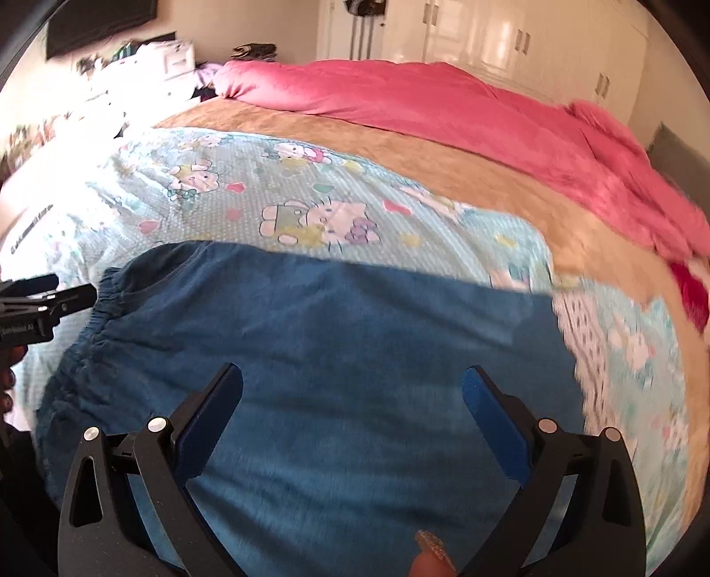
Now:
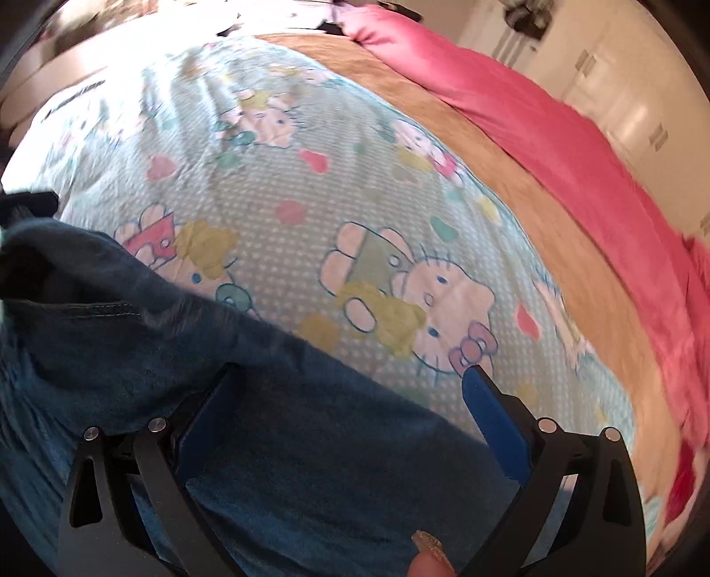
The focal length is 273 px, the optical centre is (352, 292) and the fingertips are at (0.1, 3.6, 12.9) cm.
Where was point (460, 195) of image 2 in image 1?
[329, 167]
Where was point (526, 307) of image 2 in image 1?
[393, 201]
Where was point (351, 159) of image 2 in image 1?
[256, 178]
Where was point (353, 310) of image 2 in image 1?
[283, 239]
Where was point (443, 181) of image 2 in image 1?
[316, 164]
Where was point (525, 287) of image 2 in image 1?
[388, 192]
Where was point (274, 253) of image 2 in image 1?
[233, 234]
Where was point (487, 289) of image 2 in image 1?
[359, 202]
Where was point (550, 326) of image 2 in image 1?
[419, 205]
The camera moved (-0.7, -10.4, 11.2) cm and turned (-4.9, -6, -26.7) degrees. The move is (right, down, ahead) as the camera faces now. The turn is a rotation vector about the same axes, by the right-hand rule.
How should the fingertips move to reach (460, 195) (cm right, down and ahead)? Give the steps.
Match in image 1: (329, 167)
Lens distortion: too large to triangulate
Depth ≈ 23.0 cm
Right of the camera ≈ 10.1 cm
Down from the camera ≈ -9.0 cm
From the fingertips = (right, down, depth) - fingertips = (10.1, -9.0, 23.0) - (0.1, 3.6, 12.9) = (10.0, -12.6, 10.1) cm
Between the fingers? no
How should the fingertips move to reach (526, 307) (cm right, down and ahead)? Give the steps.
Match in image 1: (393, 201)
Lens distortion: too large to triangulate
Depth ≈ 18.1 cm
Right of the camera ≈ 13.6 cm
Down from the camera ≈ 1.2 cm
From the fingertips = (right, down, depth) - fingertips = (13.6, 1.2, 18.1) - (0.1, 3.6, 12.9) = (13.5, -2.4, 5.2) cm
Between the fingers? no
